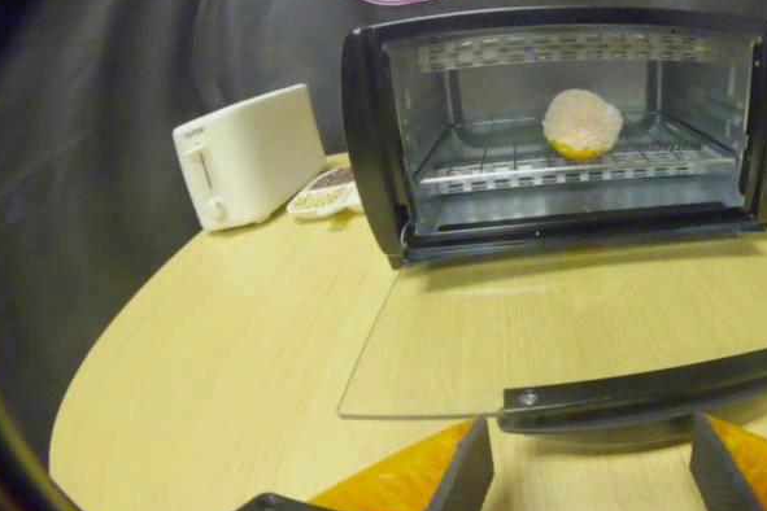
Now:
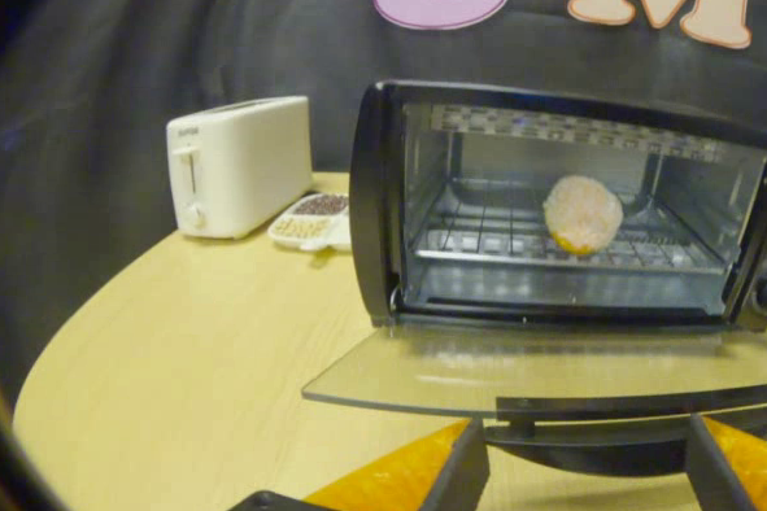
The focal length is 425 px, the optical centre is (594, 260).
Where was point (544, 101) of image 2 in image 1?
[520, 17]
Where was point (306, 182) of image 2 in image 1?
[320, 162]
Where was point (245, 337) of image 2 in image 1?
[272, 301]
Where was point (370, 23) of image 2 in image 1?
[352, 9]
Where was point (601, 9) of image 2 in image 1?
out of view
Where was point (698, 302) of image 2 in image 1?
[716, 197]
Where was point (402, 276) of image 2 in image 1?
[411, 209]
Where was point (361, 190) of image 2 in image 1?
[357, 127]
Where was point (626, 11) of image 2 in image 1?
out of view
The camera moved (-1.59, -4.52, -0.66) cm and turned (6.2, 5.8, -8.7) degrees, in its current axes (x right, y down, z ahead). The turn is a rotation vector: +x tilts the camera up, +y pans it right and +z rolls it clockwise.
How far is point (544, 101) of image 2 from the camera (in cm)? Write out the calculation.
Match in image 1: (520, 17)
Lens distortion: too large to triangulate
Depth by eye ≈ 22.9 cm
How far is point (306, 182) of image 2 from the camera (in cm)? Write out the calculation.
Match in image 1: (320, 162)
Lens distortion: too large to triangulate
Depth by eye ≈ 50.0 cm
